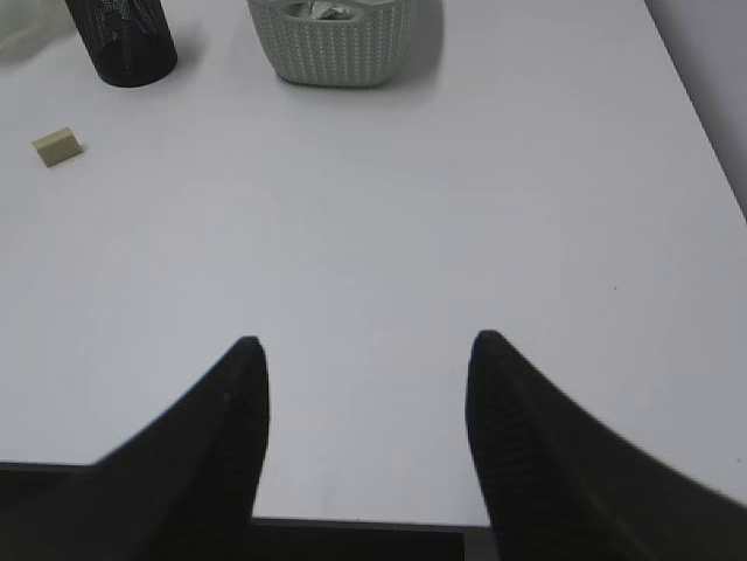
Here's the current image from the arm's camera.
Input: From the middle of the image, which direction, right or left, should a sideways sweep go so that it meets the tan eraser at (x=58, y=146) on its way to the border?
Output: Left
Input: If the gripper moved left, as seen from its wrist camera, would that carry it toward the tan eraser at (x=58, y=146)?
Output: Yes
